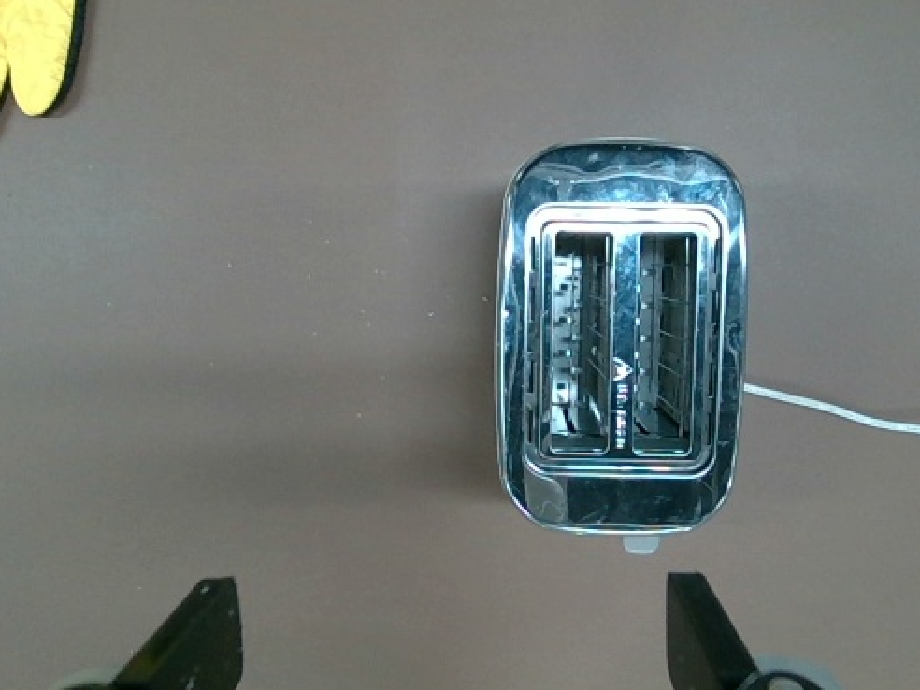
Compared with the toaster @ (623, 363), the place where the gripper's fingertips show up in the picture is lower.
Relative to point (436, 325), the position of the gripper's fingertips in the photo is lower.
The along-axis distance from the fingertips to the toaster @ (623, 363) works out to 289 mm.
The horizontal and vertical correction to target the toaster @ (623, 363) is 89 mm to the right and 2 mm up.
